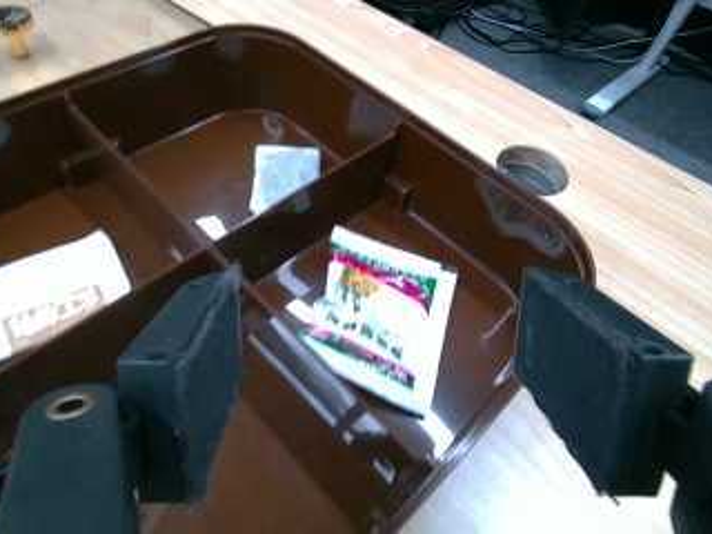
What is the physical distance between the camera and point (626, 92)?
162.4 centimetres

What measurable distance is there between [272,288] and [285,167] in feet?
0.262

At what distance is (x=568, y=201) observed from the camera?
1.072 feet

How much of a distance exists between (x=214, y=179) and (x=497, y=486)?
0.735ft

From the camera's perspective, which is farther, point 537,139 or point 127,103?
point 537,139

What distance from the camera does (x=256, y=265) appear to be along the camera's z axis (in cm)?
24.2

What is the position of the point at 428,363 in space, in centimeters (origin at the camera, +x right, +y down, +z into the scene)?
(3.4, 4.6, 23.2)

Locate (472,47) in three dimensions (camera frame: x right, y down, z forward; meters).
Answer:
(0.416, -0.784, 1.738)

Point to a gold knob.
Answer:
(7,21)

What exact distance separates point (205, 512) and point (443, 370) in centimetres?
12.3

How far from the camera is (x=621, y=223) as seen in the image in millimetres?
320

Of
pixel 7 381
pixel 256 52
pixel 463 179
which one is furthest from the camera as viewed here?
pixel 256 52

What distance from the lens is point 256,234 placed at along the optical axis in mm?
225

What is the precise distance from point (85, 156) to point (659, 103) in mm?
1893

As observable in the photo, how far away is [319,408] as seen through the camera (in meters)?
0.217

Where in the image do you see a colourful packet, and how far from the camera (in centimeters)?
(386,310), 24.2 centimeters

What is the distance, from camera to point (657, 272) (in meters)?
0.299

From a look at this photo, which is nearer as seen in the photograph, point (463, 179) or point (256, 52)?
point (463, 179)

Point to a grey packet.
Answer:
(281, 174)

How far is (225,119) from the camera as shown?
1.066 feet
